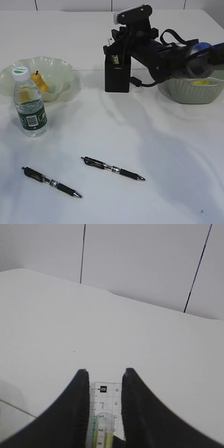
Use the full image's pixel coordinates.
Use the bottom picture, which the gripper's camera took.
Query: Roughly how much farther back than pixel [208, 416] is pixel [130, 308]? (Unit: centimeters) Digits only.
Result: 36.3
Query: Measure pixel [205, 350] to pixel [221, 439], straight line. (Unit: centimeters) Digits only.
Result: 26.2
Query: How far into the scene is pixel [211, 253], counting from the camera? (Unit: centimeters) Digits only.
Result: 68.4
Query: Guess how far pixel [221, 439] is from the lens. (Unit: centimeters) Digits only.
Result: 33.2
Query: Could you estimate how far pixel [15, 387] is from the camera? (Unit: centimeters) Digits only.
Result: 35.7
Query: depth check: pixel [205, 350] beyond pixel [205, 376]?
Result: Yes.
